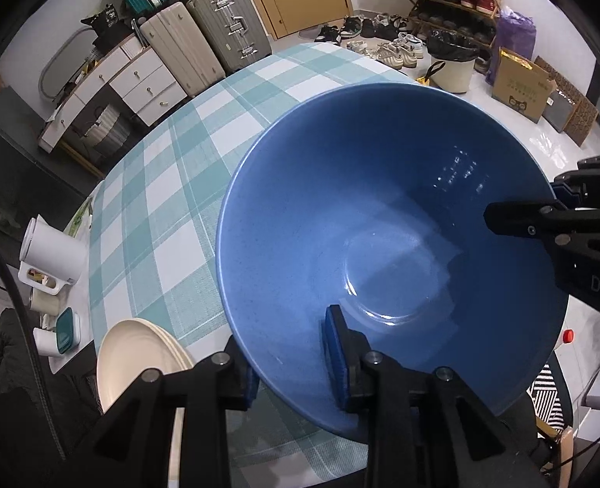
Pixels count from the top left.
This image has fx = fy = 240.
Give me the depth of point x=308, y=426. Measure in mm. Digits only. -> 161
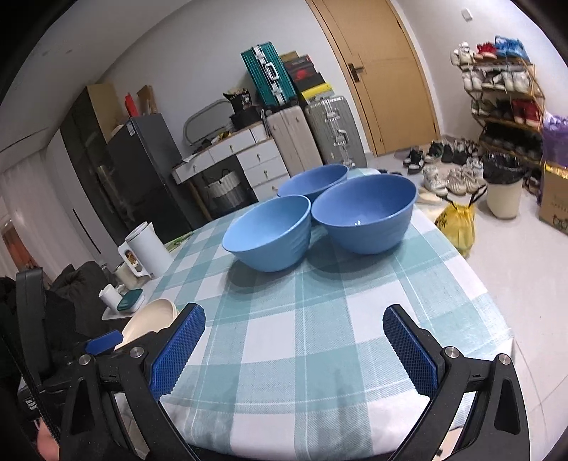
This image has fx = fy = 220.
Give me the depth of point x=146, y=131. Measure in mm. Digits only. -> 1457
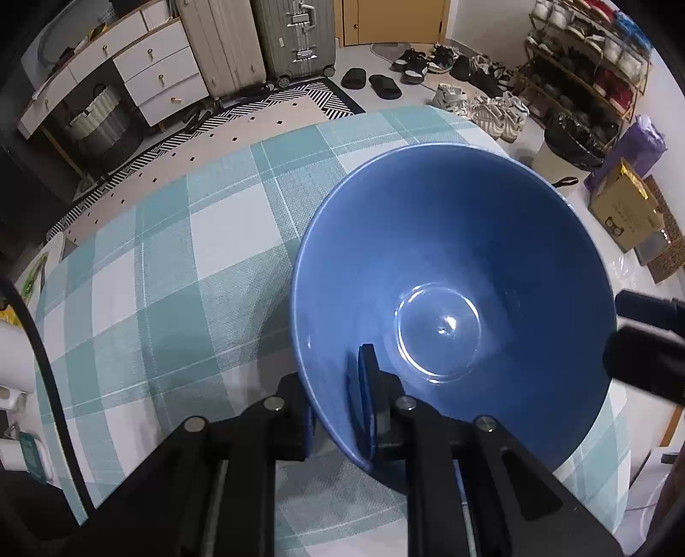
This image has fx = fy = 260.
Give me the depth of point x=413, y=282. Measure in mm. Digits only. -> 168
